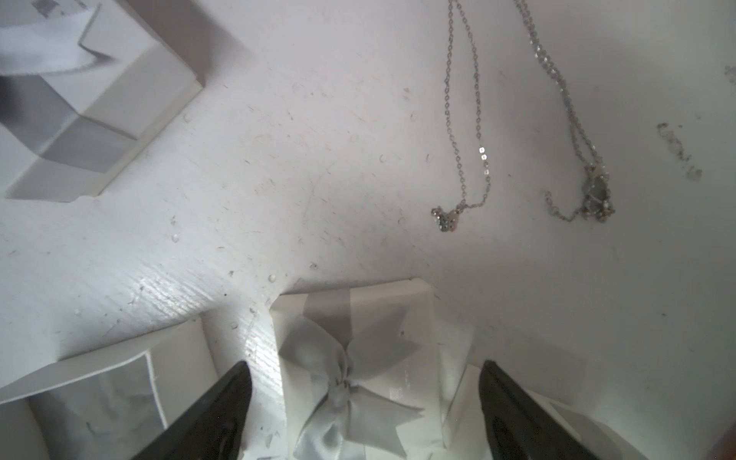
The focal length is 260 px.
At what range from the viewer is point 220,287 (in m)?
0.129

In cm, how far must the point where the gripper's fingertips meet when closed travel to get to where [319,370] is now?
2.7

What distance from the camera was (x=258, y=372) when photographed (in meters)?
0.132

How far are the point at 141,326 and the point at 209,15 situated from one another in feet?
0.478

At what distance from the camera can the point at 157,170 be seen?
0.125 meters

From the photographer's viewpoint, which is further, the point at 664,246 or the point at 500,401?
the point at 664,246

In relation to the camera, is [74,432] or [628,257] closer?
[74,432]

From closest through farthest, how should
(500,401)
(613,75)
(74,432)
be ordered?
(500,401), (74,432), (613,75)

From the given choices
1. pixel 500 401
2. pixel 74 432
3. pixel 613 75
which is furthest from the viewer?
pixel 613 75

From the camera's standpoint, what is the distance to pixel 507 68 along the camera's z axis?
0.453 ft

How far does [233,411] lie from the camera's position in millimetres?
83

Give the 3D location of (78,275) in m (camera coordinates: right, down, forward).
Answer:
(-0.138, 0.022, 0.124)

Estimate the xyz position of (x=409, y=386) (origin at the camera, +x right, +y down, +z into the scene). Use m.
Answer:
(0.020, 0.068, 0.118)

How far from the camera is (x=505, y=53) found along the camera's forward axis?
0.452ft

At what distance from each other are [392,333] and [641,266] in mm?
150

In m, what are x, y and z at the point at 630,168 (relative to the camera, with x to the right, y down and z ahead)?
(0.149, -0.031, 0.145)

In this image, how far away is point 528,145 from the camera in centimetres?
14.0

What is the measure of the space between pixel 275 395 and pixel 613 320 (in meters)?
0.191

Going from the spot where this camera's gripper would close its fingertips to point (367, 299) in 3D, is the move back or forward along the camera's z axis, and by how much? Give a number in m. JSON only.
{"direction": "forward", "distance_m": 0.021}

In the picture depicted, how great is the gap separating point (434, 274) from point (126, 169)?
16.0 cm

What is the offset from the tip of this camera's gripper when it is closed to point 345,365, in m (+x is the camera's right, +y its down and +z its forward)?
(-0.009, 0.006, 0.018)

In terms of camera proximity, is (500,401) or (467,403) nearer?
(500,401)

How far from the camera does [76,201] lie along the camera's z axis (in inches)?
4.84

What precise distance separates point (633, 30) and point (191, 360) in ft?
0.911

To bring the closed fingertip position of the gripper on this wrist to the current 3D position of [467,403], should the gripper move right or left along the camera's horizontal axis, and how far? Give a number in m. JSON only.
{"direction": "right", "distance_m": 0.051}

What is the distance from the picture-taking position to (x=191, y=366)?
0.379 feet

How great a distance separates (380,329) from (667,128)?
193mm
